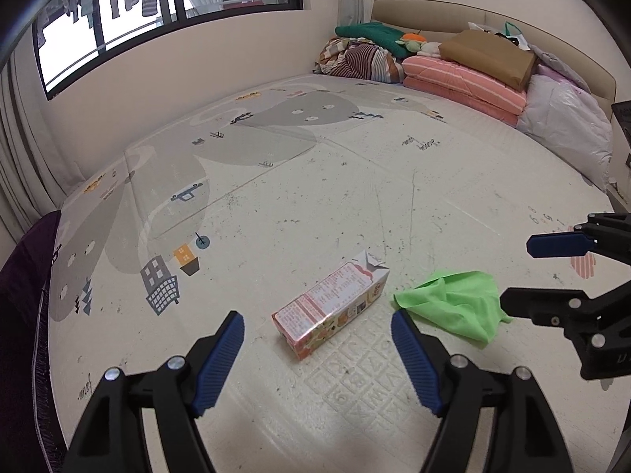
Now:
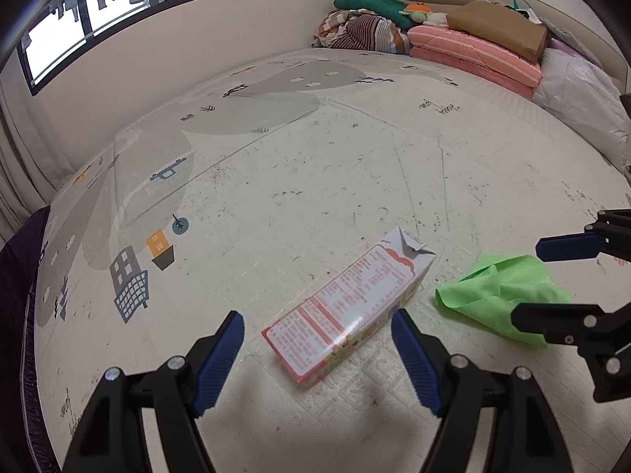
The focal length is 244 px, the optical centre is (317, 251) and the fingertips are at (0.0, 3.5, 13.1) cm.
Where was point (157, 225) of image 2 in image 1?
[182, 240]
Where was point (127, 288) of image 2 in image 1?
[159, 288]
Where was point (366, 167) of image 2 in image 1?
[350, 201]
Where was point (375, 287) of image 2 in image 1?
[345, 289]
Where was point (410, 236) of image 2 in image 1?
[371, 256]
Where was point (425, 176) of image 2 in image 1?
[396, 209]
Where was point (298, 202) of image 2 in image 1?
[296, 228]
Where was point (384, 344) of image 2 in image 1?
[354, 331]
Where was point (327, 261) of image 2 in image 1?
[316, 273]
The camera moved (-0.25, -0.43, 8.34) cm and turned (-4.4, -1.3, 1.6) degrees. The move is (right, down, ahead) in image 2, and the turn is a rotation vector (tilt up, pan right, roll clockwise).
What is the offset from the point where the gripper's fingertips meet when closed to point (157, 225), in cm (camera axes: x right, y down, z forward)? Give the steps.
In image 1: (182, 240)
Lens distortion: too large to triangulate
Depth ≈ 25.3 cm
Right of the camera ≈ -19.8 cm
Down from the camera ≈ -3.2 cm
From the fingertips = (right, down, depth) − fingertips = (-19.8, -3.2, 25.3) − (0.0, 3.5, 13.1) = (-19.8, -6.7, 12.2) cm
Is that point where the fingertips would close? no
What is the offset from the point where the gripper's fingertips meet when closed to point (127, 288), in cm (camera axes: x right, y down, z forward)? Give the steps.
In image 1: (159, 288)
Lens distortion: too large to triangulate
Depth ≈ 20.1 cm
Right of the camera ≈ -20.5 cm
Down from the camera ≈ 4.0 cm
From the fingertips = (right, down, depth) − fingertips = (-20.5, 4.0, 20.1) − (0.0, 3.5, 13.1) = (-20.5, 0.5, 7.0) cm
Is that point where the fingertips would close? no
